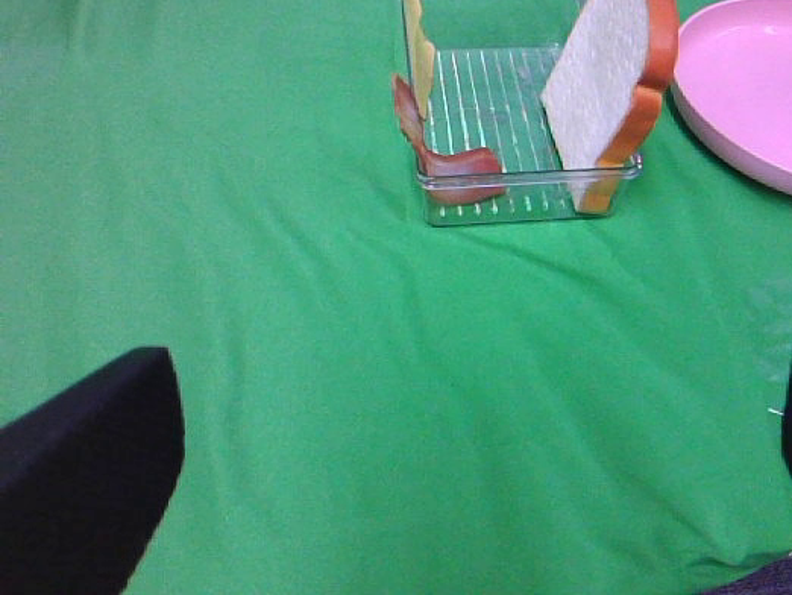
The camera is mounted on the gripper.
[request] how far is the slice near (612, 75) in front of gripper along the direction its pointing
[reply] 32.5 cm
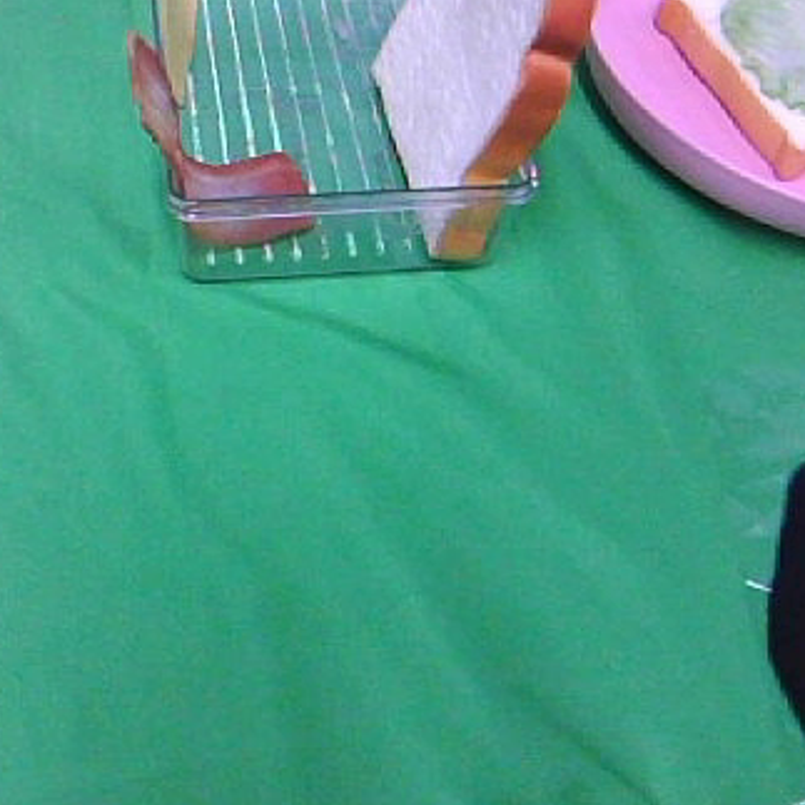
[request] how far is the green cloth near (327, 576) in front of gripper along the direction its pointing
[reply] 22.3 cm
